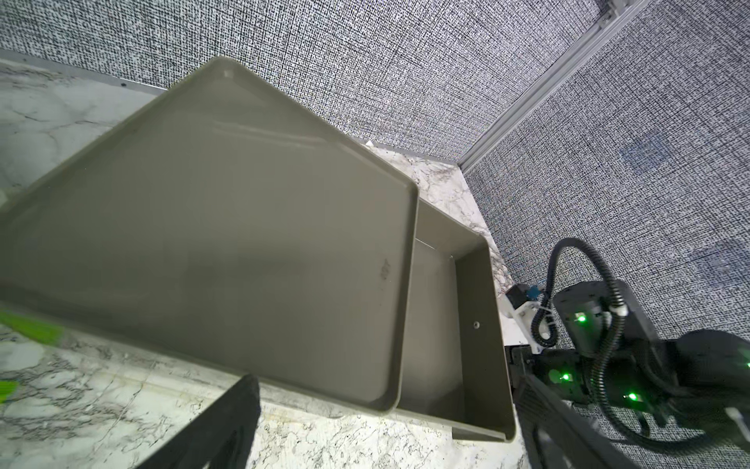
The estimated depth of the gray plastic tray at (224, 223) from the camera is 15.6 centimeters.
